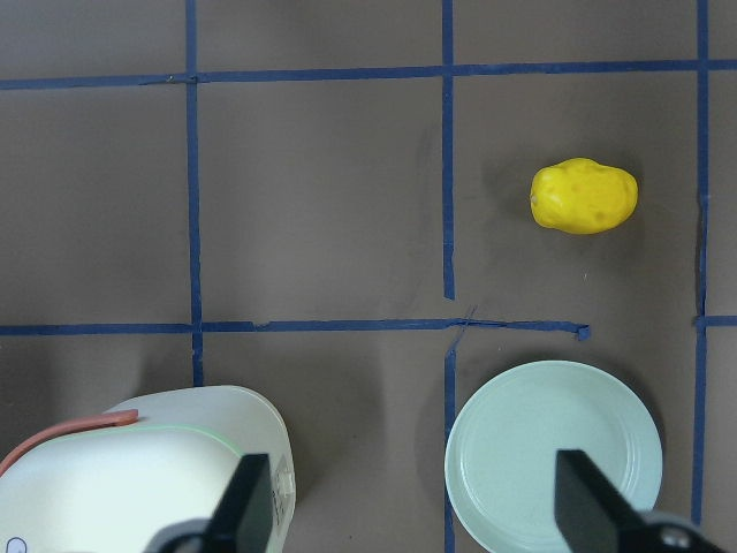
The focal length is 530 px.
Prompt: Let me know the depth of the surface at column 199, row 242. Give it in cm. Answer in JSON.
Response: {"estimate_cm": 51.4}

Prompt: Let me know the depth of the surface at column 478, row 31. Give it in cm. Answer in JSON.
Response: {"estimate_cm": 49.5}

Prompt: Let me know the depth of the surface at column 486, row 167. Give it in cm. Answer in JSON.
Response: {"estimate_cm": 50.2}

